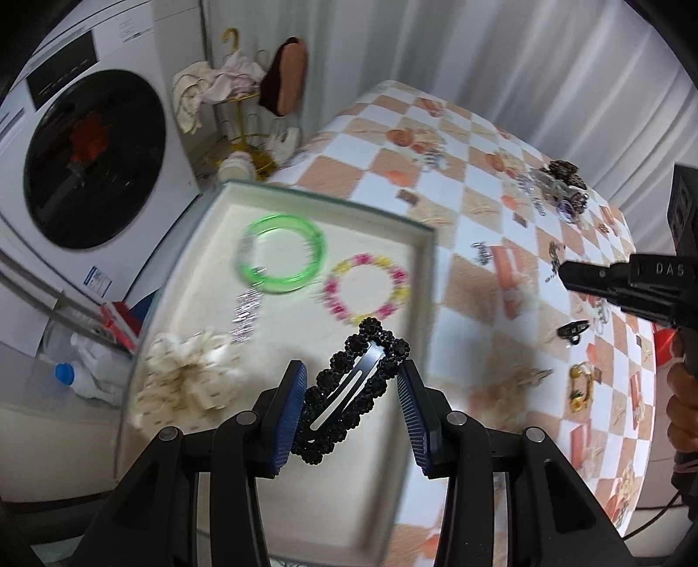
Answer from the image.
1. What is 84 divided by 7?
12
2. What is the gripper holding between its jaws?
It is holding a black beaded loop and a silver hair clip.
3. Depth difference? the cream tray at x=270, y=486 vs. the black beaded hair clip at x=353, y=393. Tell me briefly.
by 4.4 cm
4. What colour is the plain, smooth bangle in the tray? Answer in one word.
Green
5. is the camera less than 46 cm away from the spot at pixel x=350, y=179
True or false?
True.
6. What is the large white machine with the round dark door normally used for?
Washing clothes
